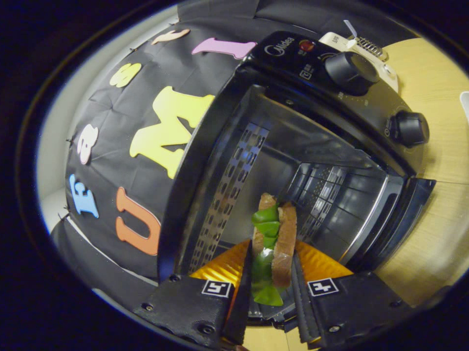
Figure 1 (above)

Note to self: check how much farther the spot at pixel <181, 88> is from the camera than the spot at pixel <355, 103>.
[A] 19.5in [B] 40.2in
[A]

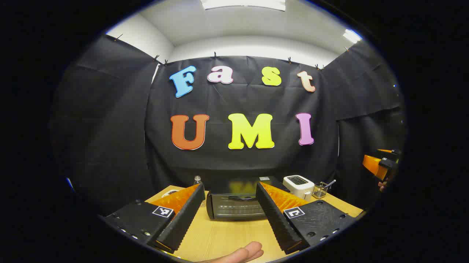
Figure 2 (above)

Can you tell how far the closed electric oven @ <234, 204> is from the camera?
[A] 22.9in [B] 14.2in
[B]

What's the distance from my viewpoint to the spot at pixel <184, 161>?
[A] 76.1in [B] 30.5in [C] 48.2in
[B]

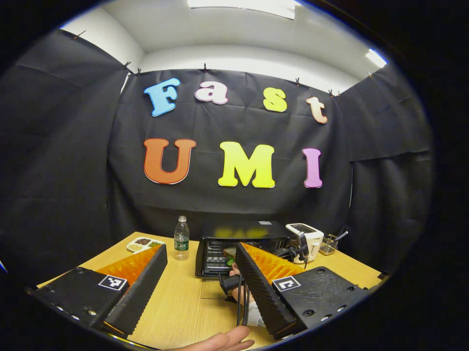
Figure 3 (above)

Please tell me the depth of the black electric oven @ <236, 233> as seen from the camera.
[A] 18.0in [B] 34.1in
[A]

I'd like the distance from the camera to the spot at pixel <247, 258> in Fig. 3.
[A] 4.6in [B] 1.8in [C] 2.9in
[A]

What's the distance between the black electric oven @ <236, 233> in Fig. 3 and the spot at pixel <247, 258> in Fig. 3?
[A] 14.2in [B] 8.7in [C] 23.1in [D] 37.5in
[A]

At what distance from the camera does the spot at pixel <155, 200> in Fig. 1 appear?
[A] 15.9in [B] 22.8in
[B]

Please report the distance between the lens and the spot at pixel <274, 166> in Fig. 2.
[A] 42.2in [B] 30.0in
[B]

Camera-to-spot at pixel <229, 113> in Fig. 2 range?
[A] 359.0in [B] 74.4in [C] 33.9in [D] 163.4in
[C]

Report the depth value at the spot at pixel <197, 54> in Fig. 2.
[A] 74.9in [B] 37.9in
[B]

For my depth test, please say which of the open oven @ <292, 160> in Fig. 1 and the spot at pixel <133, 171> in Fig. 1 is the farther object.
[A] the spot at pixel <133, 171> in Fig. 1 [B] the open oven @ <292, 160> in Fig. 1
[A]

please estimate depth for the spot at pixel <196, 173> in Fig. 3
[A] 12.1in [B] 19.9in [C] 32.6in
[C]

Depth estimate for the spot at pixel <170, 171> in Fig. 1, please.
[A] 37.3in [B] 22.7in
[B]

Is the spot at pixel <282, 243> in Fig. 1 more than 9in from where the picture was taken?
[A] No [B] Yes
[A]

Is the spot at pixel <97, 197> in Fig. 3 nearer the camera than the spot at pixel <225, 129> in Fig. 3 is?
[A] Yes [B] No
[A]

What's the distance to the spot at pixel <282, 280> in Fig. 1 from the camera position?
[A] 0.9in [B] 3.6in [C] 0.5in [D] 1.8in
[B]

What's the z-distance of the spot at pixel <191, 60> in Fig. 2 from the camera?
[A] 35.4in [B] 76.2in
[A]

